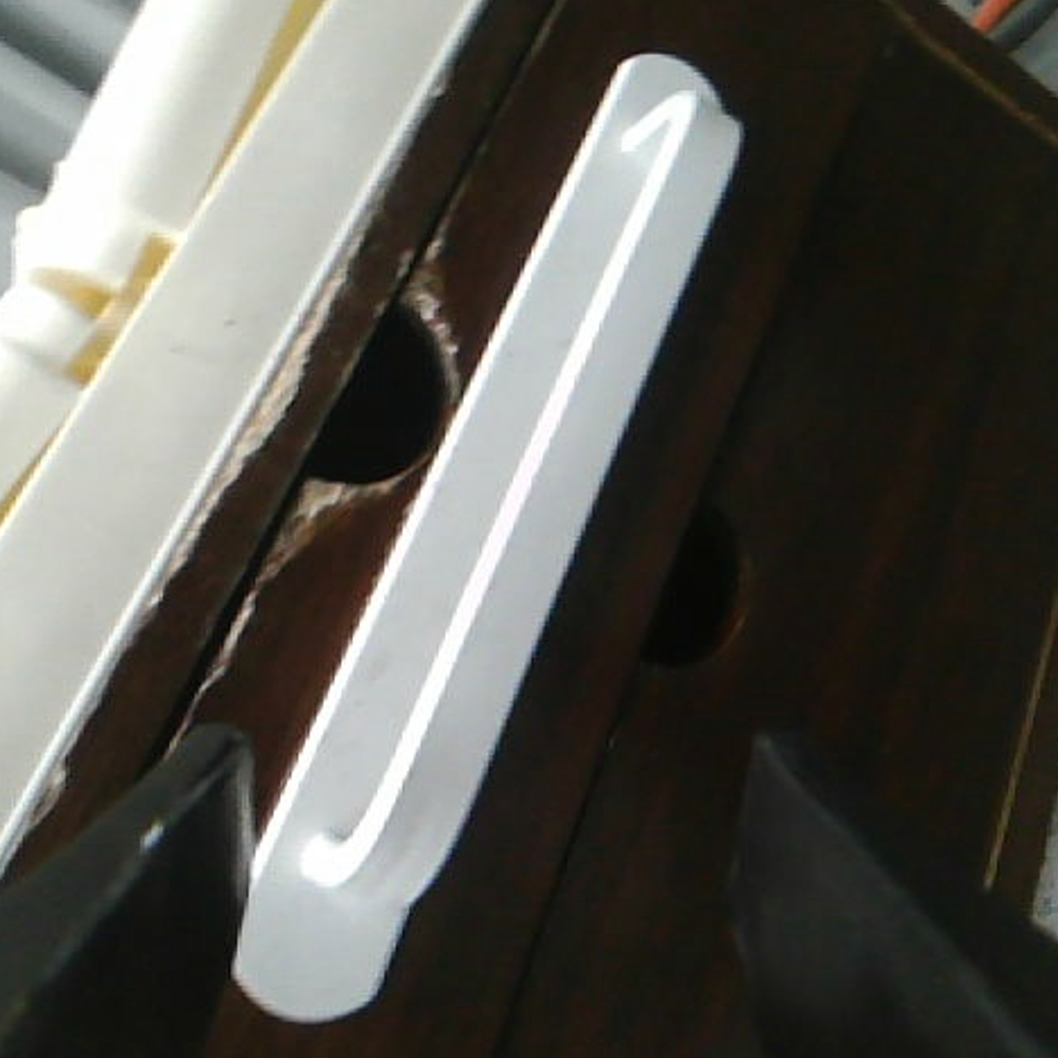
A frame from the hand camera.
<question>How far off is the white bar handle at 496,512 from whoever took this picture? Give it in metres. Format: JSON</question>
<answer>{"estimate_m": 0.199}</answer>
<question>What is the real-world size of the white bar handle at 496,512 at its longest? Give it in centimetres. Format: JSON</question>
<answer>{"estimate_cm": 19.3}</answer>
